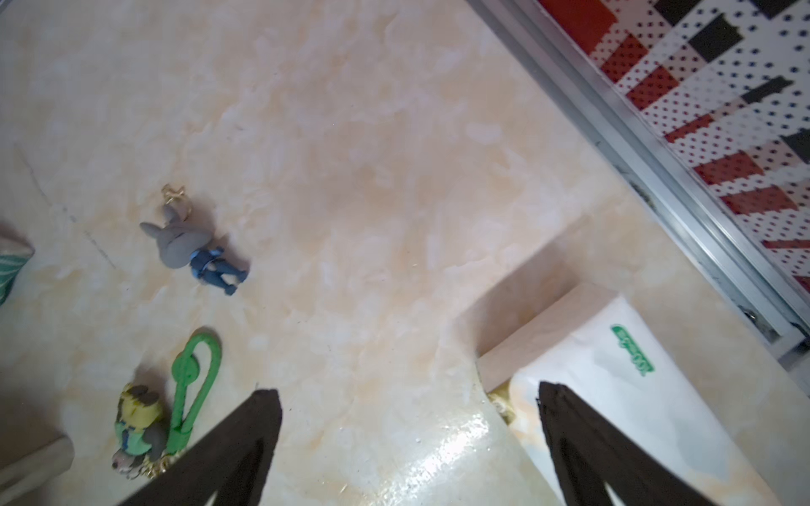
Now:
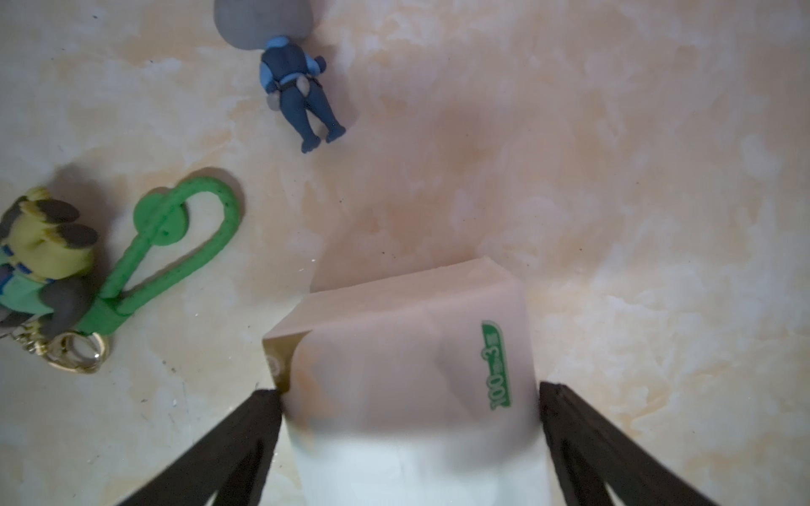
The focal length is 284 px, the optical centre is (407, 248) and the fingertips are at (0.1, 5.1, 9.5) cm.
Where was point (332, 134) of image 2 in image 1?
[241, 278]
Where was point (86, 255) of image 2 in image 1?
[156, 407]
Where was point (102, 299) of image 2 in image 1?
[172, 428]
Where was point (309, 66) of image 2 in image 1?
[214, 254]
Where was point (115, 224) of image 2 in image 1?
[167, 384]
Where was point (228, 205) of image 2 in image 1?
[210, 343]
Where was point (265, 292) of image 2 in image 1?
[250, 381]
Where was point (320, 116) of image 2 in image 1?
[231, 273]
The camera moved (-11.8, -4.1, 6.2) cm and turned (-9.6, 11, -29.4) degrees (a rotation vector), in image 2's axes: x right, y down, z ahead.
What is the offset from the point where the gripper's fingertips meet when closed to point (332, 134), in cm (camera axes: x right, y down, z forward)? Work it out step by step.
Match in image 1: (241, 278)
Lens distortion: small
Corrected for the turn = (241, 278) rotated by (9.6, -11, 29.4) degrees = (176, 117)
Parallax in x = 176 - 332 = -156 px
Pixels from centre = 176 - 407 = -231 px
Depth = (focal length * move right - pixels from centre * move ahead) / parallax = (284 * (-11.8) - (-231) * 6.2) / (-156) = (-3351.2 - (-1432.2)) / (-156) = -1919 / (-156) = 12.3 cm
Right of the camera: about -3.3 cm
Down from the camera: about -4.6 cm
From the fingertips = (right, down, depth) - fingertips = (-3.3, -4.6, 12.3) - (0.1, 5.1, 9.5) = (-3.4, -9.7, 2.8) cm
Would closing now pinch that exact spot? no
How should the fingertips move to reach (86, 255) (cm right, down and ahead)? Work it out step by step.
Match in image 1: (156, 407)
Lens distortion: small, but non-square pixels can throw off triangulation
Estimated depth: about 12.1 cm
Right of the camera = (x - centre x) * depth / focal length = (86 - 407) * 12.1 / 284 = -13.7 cm
Down from the camera = (y - centre y) * depth / focal length = (255 - 248) * 12.1 / 284 = 0.3 cm
From the fingertips = (right, down, depth) - fingertips = (-13.7, 0.3, 12.1) - (0.1, 5.1, 9.5) = (-13.8, -4.8, 2.6) cm
Would closing now pinch that exact spot? no
